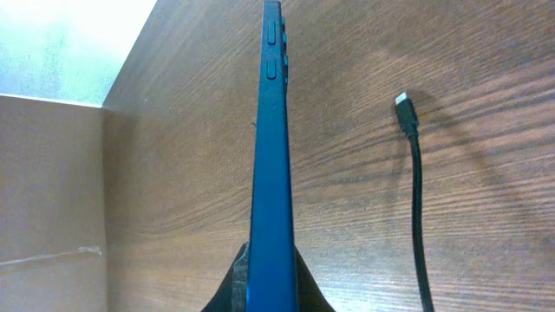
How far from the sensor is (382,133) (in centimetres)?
18.4

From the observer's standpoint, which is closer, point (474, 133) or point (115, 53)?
point (474, 133)

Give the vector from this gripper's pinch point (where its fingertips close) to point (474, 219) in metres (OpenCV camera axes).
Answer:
(0.104, -0.001, 0.050)

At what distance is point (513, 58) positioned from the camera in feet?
0.446

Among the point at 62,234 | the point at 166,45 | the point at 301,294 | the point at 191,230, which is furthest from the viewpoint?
the point at 62,234

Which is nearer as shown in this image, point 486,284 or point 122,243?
point 486,284

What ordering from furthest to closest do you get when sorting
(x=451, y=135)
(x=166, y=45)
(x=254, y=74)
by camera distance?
(x=166, y=45), (x=254, y=74), (x=451, y=135)

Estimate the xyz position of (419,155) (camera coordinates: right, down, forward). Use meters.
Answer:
(0.085, 0.000, 0.165)

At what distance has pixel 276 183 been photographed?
69 mm

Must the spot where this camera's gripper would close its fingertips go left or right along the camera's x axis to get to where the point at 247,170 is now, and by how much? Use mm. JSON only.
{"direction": "left", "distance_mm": 28}

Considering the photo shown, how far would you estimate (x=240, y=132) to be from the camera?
0.996 ft

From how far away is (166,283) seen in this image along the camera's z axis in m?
0.438

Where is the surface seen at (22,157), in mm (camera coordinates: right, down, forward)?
(-635, 6, 699)

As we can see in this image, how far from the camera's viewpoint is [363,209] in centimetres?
19.2

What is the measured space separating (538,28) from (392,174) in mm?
99

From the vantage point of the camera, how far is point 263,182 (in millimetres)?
69

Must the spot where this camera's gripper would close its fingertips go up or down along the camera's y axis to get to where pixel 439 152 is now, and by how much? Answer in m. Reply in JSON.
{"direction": "up", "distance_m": 0.037}

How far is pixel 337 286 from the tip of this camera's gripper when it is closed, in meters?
0.134

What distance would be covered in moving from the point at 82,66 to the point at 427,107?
757mm

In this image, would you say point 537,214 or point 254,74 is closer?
point 537,214

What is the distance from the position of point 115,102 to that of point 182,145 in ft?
1.431

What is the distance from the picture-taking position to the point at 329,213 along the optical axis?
0.213 meters

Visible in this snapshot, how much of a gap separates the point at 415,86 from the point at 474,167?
2.26 inches

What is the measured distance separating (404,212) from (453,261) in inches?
1.38

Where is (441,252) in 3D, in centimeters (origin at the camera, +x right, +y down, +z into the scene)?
(9.3, 5.4, 15.5)

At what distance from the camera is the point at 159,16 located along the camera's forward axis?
510 millimetres

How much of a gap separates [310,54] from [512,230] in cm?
17.8
